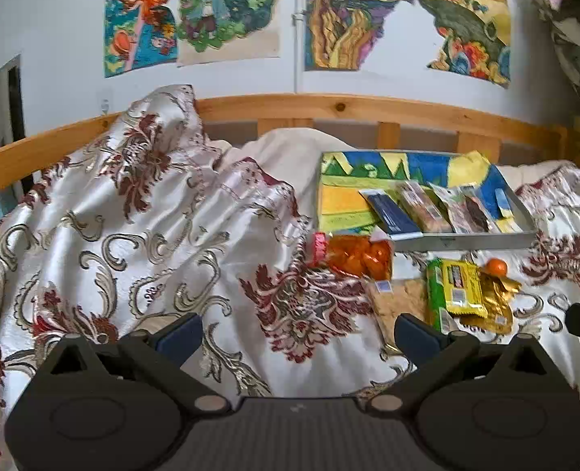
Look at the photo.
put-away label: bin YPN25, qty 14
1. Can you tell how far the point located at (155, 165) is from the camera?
The point located at (155, 165) has a depth from the camera of 42.0 cm.
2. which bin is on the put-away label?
YPN25
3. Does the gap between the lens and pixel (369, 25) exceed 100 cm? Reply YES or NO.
NO
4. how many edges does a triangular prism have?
9 edges
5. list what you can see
A patterned cloth over a table, a grey-edged tray with several packs in it, more colourful packs on the cloth, a small round orange item, a wooden rail, colourful pictures on the wall and black gripper jaws.
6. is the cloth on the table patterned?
Yes, it has a dark print on a pale background.
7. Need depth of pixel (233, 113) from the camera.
From the lens, pixel (233, 113) is about 60.2 cm away.
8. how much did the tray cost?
The photo doesn't show a price, so I can't tell.
